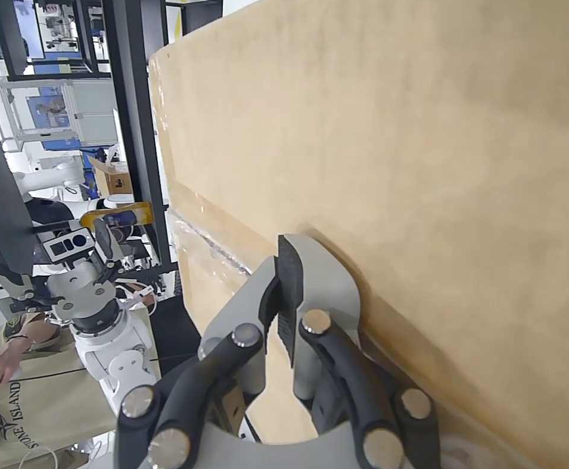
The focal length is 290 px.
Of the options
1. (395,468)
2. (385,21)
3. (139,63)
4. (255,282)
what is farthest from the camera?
(139,63)

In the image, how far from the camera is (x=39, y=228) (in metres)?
0.902

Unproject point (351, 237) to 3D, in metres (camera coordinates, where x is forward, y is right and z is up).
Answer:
(0.104, 0.024, -0.002)

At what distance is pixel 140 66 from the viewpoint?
51.4 centimetres

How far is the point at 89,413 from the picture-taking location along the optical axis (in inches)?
29.27

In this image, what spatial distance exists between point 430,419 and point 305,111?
0.108 m

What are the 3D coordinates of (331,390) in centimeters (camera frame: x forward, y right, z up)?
(7.8, 1.3, -4.3)

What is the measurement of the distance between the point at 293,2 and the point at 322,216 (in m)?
0.082

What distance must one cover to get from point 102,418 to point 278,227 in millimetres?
930

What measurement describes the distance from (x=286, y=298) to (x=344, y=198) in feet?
0.137

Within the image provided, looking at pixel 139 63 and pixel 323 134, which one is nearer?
pixel 323 134

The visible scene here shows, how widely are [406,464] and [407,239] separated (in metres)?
0.057

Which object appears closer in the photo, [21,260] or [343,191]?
[343,191]

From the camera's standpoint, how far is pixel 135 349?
17.80 inches

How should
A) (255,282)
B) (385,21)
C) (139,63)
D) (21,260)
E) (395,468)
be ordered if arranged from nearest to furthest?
(395,468)
(385,21)
(255,282)
(139,63)
(21,260)

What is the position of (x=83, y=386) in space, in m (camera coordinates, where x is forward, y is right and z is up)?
(0.759, -0.546, -0.414)

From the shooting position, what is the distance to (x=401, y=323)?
0.310ft

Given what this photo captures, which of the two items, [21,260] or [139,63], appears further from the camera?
[21,260]

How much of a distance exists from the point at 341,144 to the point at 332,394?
8.1cm

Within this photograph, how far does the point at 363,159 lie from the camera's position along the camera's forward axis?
0.318ft

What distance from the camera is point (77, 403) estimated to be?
742 mm

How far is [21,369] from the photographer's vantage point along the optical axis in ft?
2.410

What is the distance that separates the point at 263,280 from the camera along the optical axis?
0.105m
